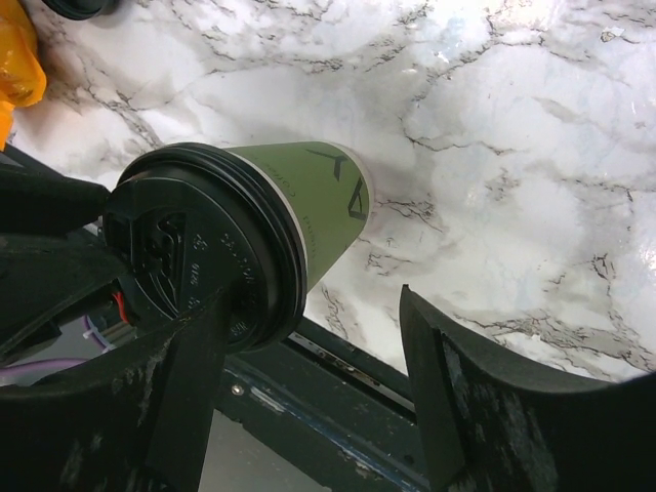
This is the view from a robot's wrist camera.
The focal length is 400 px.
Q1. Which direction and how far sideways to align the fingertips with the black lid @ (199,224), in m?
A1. 0.040 meters to the left

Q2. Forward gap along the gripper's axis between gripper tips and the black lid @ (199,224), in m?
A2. 0.017 meters

